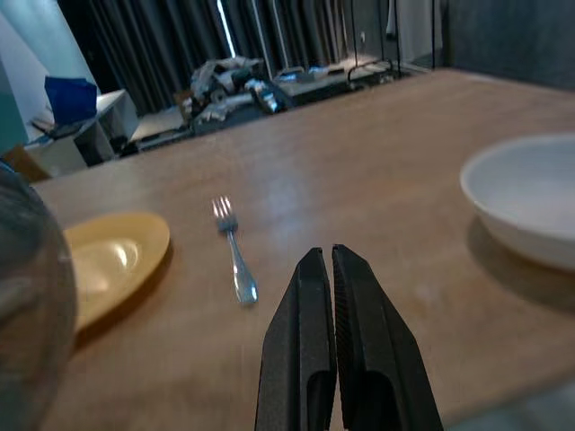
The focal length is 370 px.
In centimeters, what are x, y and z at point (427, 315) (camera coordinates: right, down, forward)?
(8.2, 6.0, 21.5)

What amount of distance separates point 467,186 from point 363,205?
9.7 centimetres

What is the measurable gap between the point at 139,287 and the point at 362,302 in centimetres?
25.9

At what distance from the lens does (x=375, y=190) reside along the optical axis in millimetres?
356

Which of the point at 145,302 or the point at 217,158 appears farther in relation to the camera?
the point at 217,158

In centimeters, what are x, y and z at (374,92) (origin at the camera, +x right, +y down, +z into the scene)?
(15.9, -22.3, 67.0)

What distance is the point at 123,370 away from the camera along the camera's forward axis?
0.233m

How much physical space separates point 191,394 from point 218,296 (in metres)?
0.075

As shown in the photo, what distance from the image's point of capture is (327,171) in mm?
421

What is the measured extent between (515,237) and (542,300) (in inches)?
1.46

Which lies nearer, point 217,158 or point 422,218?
point 422,218

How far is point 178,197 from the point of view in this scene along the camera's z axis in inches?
17.90

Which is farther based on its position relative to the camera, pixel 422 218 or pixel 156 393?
pixel 422 218

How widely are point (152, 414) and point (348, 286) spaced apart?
17.5 centimetres

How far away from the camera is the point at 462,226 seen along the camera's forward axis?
274 millimetres

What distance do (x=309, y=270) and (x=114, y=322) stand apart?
231 mm

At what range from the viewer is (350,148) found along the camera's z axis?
46.3cm

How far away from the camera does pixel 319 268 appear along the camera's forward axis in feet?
0.307

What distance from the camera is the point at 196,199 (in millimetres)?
438

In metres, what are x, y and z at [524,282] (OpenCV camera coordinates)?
(0.141, 0.041, 0.216)

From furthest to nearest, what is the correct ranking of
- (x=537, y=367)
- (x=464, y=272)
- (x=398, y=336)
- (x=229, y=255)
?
(x=229, y=255)
(x=464, y=272)
(x=537, y=367)
(x=398, y=336)

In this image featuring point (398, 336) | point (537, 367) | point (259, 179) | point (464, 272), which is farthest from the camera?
point (259, 179)

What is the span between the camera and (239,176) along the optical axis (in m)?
0.471
